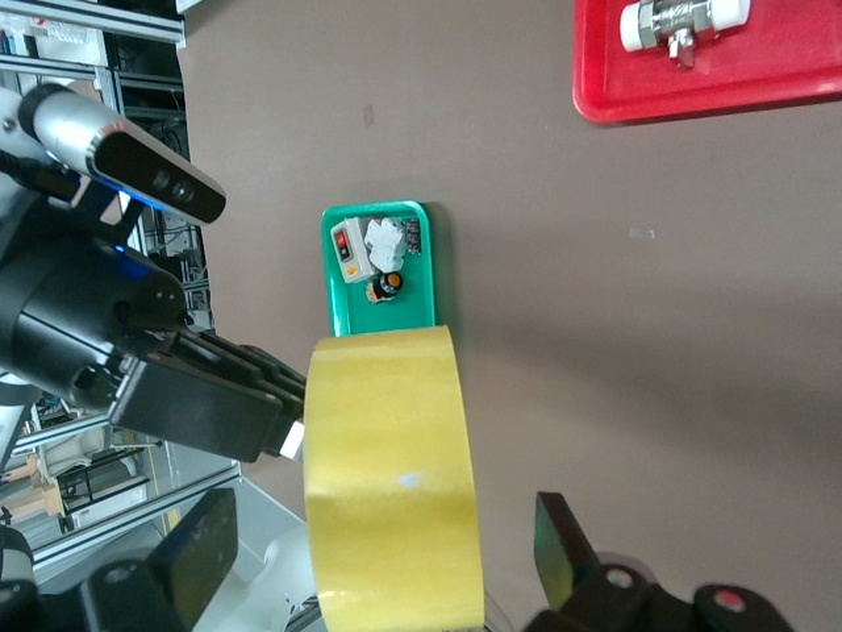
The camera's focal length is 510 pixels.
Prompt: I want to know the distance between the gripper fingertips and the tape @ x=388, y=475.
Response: 11 millimetres

